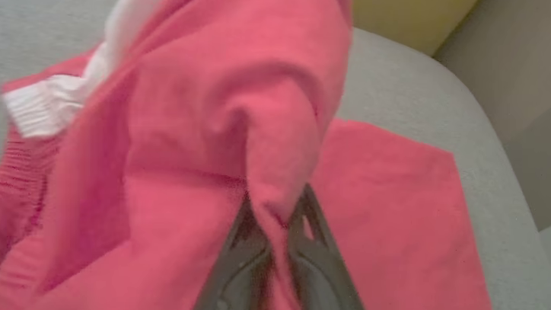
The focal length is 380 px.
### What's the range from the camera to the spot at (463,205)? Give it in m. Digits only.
0.286

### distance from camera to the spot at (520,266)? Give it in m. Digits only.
0.280

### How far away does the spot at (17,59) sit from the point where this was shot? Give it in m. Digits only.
0.229

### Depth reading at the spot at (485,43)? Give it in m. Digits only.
0.477

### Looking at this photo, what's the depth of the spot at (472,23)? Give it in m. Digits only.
0.496

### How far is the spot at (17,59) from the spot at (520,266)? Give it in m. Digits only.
0.379

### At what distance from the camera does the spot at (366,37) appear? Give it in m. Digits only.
0.429

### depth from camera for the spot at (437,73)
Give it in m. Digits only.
0.433

